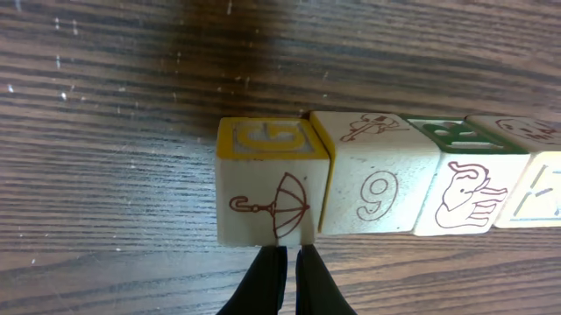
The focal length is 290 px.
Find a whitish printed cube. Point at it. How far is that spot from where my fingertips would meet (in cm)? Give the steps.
Where the fingertips would meet: at (278, 258), depth ≈ 9.5 cm
Whitish printed cube: at (272, 171), depth ≈ 7.3 cm
Forward = object depth - fingertip depth = 7.3 - 9.5 = -2.2 cm
Right of the fingertips ≈ -0.1 cm
Down from the fingertips ≈ -3.0 cm
Distance = sqrt(forward^2 + right^2 + down^2) = sqrt((-2.2)^2 + (-0.1)^2 + (-3.0)^2) = 3.7 cm
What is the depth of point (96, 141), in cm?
9.4
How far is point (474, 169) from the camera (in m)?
0.08
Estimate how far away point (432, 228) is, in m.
0.09
